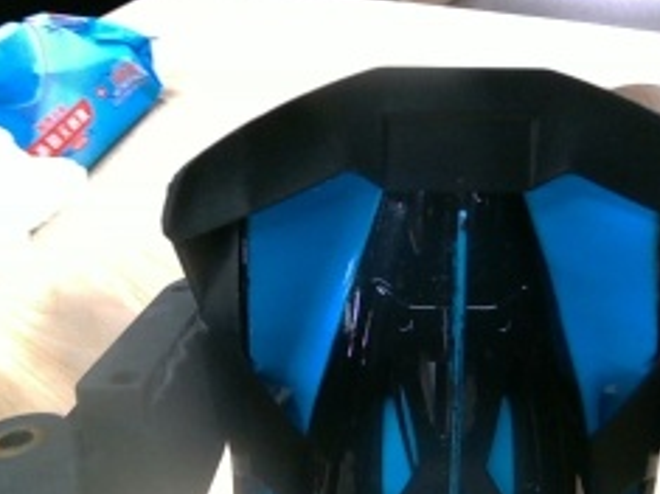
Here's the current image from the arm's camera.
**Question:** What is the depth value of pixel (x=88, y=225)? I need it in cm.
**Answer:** approx. 37.1 cm

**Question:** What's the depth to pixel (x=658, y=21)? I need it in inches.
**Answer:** approx. 63.8 in

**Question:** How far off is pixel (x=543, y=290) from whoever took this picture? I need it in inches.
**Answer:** approx. 2.8 in

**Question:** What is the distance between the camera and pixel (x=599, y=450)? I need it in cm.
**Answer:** approx. 7.2 cm

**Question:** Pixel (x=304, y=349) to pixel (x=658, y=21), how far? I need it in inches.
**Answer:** approx. 74.8 in

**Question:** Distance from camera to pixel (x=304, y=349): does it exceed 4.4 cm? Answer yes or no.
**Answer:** yes

